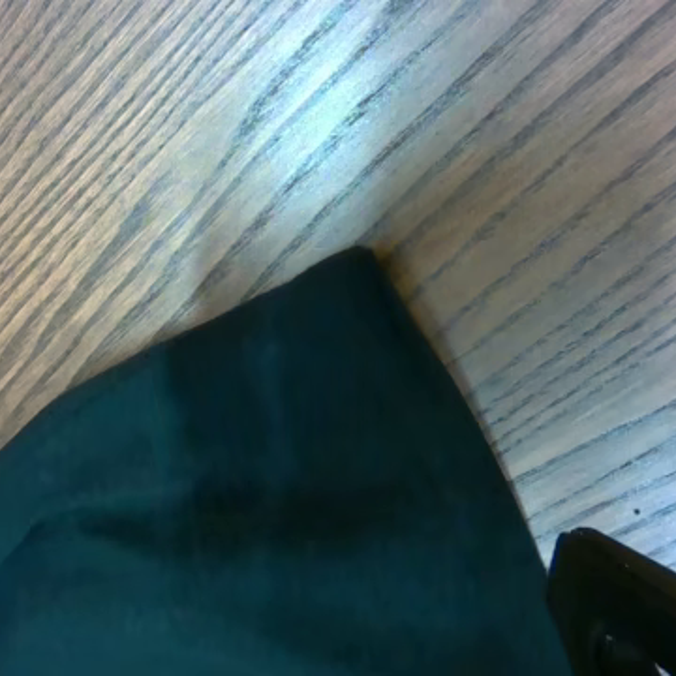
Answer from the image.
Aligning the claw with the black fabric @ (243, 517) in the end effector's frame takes 0.7 cm to the left and 5.6 cm down.
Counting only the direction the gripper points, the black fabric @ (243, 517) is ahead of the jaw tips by 7.3 cm.
